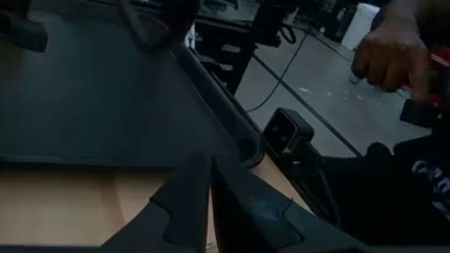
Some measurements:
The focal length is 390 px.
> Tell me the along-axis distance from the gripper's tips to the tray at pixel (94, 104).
about 308 mm
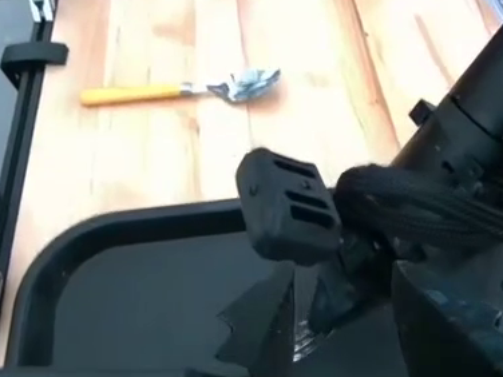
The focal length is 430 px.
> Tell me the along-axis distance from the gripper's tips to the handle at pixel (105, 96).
about 325 mm
